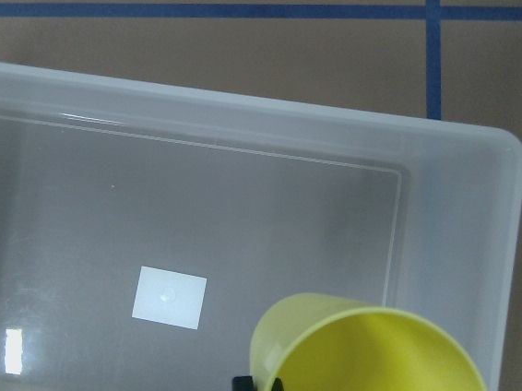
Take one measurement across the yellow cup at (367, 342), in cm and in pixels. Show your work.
Real size ≈ 9.1 cm
Edge pixels: (251, 342), (456, 342)
Size in the image = 456 − 251 = 205 px
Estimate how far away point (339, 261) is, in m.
0.287
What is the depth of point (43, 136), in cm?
29.3
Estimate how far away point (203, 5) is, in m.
0.296
